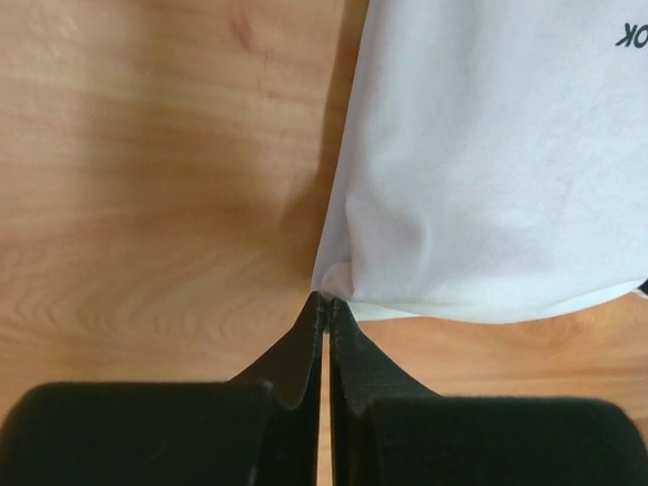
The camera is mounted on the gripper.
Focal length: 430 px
nearer to lens (the point at (x=38, y=447) / the point at (x=213, y=154)) = The point at (x=38, y=447)
the point at (x=228, y=160) or the point at (x=489, y=261) in front = The point at (x=228, y=160)
the point at (x=204, y=29)/the point at (x=415, y=263) closer to camera = The point at (x=204, y=29)
line length the point at (x=400, y=173) to the point at (x=213, y=154) = 5.7 centimetres
the point at (x=400, y=173) camera range = 13.7 centimetres
distance between the point at (x=228, y=160) and the point at (x=38, y=447) = 10.2 centimetres
